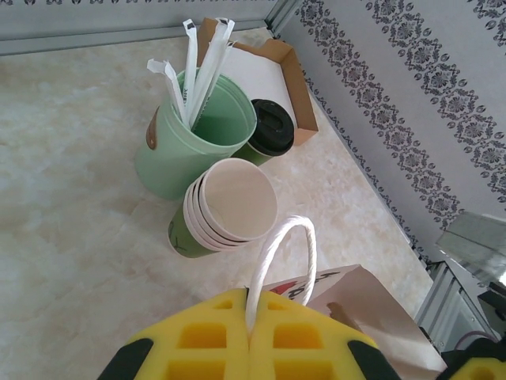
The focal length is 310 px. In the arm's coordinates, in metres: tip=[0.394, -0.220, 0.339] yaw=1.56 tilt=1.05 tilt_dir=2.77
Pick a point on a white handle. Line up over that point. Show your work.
White handle: at (251, 313)
Going straight down, the gripper lands at: (97, 343)
Gap right in the picture ≈ -0.009 m (measured in the arm's xy plane; from this camera angle, the point appears right of the landing spot)
Gap up in the picture ≈ -0.004 m
Picture right, in the arm's axes = (cos(yaw), sin(yaw)) = (cos(1.56), sin(1.56)) = (0.011, 1.000)
Picture up, in the arm's axes = (-sin(yaw), cos(yaw)) = (-1.000, 0.011)
Move = gap right × picture right + gap up × picture up = -0.009 × (0.011, 1.000) + (-0.004) × (-1.000, 0.011) = (0.004, -0.009) m
Target = tip + move = (0.394, -0.220) + (0.004, -0.009) = (0.398, -0.229) m
Distance to move = √(0.004² + (-0.009)²) = 0.010 m
Lined up before moving (within 0.02 m)? 0.010 < 0.02, so yes
